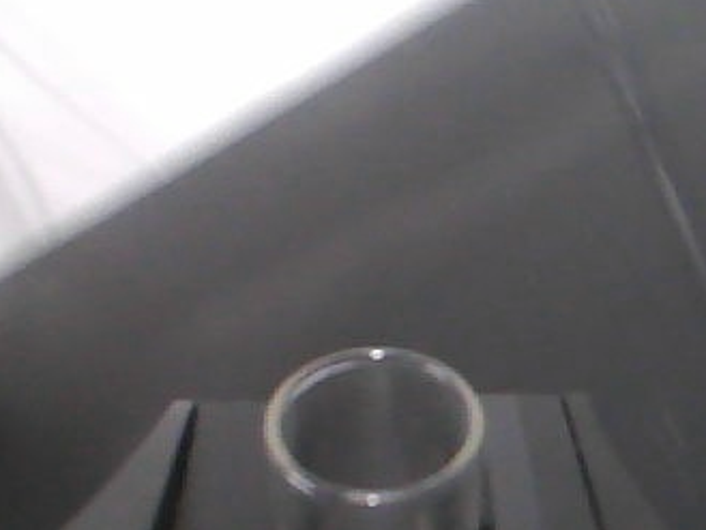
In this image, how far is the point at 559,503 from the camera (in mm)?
96

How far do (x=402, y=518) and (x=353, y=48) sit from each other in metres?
0.540

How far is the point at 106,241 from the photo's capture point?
670mm

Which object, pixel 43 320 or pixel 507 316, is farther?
pixel 43 320

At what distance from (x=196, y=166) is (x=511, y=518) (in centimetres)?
58.0

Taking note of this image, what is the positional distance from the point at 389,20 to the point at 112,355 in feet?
0.783

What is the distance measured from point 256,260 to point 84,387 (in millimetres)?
110

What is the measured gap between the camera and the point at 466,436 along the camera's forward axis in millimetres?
93

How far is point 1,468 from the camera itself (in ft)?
1.785

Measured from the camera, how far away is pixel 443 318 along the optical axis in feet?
1.352

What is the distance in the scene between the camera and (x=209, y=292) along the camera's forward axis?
54.3 cm

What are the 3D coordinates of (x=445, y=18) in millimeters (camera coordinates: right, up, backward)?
(52, 140, -591)

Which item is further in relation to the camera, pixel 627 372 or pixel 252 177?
pixel 252 177

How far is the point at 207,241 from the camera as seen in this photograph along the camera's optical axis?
0.585 m

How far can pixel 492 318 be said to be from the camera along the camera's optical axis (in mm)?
394

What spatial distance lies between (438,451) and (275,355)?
37.6 cm

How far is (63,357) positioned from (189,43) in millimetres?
189

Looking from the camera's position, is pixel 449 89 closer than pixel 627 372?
No

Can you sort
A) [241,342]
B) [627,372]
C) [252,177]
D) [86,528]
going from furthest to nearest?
[252,177] → [241,342] → [627,372] → [86,528]

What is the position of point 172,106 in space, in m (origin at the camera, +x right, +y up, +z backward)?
(-0.107, 0.095, -0.630)

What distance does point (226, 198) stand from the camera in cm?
60.8

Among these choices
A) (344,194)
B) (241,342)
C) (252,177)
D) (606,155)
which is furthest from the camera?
(252,177)

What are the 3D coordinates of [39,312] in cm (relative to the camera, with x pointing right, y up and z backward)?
(-19.0, -2.9, -65.5)
